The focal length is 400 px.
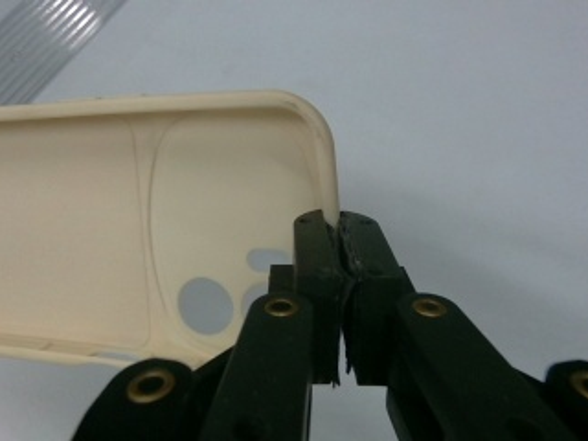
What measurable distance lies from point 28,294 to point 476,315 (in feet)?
0.588

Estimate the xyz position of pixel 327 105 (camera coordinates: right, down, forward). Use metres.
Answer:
(0.022, -0.072, 0.251)

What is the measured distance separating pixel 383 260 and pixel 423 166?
0.160 m

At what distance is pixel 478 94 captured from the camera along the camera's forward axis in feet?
0.774

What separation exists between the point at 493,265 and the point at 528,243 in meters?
0.021

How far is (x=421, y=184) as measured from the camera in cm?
21.9

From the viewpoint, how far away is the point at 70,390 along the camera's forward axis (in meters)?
0.205

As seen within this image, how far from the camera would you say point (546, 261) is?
0.628ft

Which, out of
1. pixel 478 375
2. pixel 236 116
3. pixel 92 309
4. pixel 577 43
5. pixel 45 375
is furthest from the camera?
pixel 577 43

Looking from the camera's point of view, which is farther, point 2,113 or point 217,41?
point 217,41

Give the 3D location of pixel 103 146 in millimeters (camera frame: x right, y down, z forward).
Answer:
(-45, -18, 95)

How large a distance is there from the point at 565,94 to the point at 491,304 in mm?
134

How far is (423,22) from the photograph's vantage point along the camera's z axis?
26.6cm

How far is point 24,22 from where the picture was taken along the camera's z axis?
0.337m

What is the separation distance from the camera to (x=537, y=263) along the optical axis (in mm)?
192

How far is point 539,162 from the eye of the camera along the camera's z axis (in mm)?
213

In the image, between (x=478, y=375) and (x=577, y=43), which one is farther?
(x=577, y=43)

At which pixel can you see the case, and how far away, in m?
[48,221], 0.102 m
